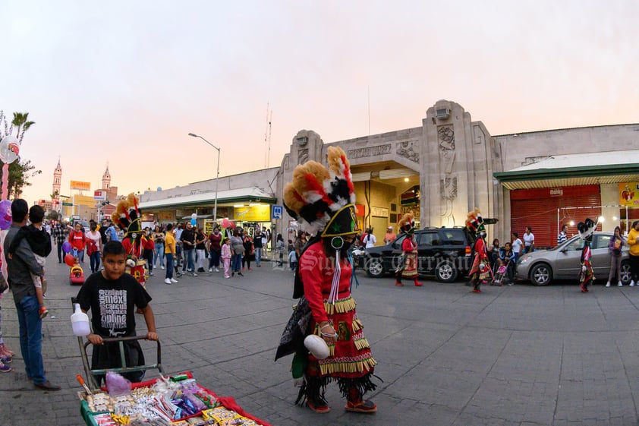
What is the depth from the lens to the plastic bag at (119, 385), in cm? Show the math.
Opposite edges: (105, 383), (130, 383)
Actual size across the view ≈ 17.4 cm
Size in pixels = 130 − 105 = 25 px
Focal length ≈ 390 px
Distance from the camera = focal length × actual size / size in pixels = 390 × 17.4 / 25 = 271.4 cm
